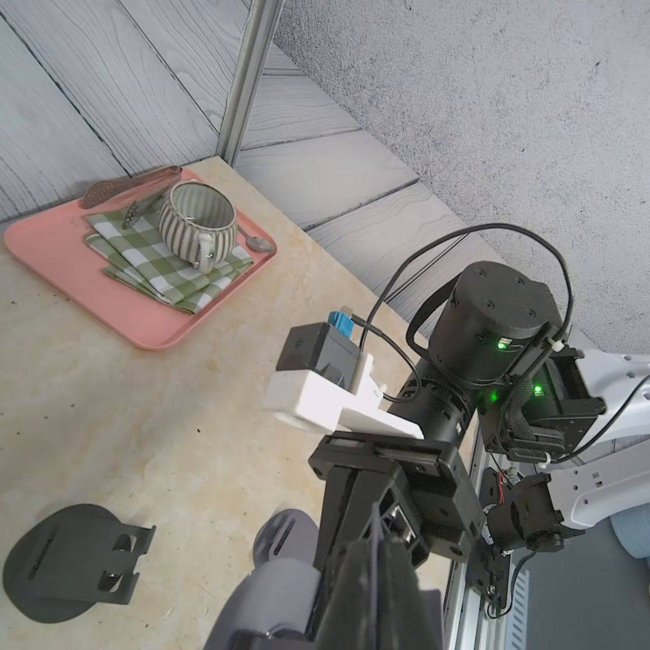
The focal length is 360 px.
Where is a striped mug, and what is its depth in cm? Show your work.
Location: (194, 238)
Edges: (176, 254), (219, 192)
Apparent size = √((219 - 176)² + (254 - 192)²) = 75 px
Actual size ≈ 10.9 cm
Distance = focal length · actual size / apparent size = 360 · 10.9 / 75 = 52.3 cm
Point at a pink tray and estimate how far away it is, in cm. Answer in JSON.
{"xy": [46, 238], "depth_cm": 43.8}
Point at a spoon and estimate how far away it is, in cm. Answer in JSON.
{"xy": [259, 245], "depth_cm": 62.0}
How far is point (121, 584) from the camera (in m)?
0.32
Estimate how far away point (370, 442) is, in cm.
20.6
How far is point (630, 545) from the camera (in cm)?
71.8
